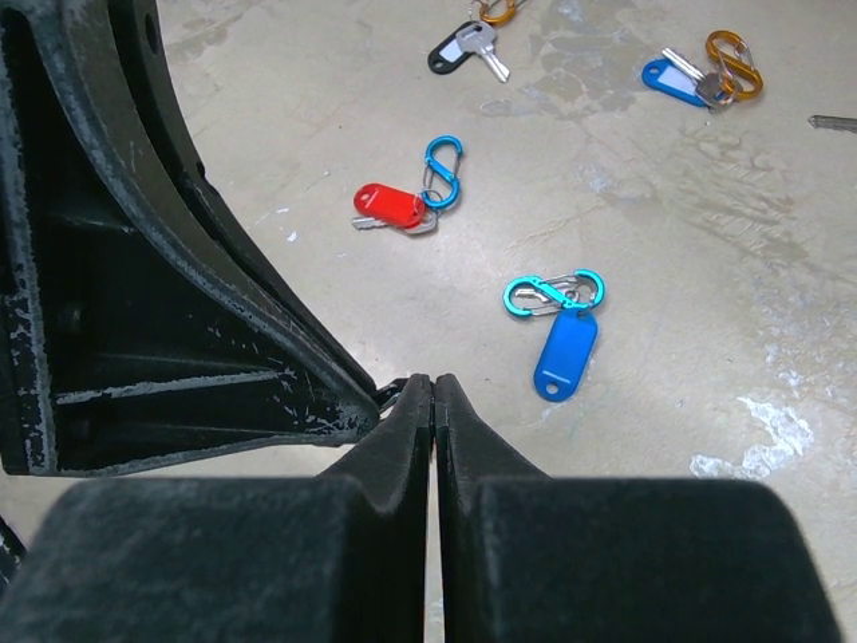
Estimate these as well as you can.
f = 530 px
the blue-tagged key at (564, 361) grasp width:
22 mm
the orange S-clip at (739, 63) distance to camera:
297 mm
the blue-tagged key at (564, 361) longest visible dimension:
46 mm
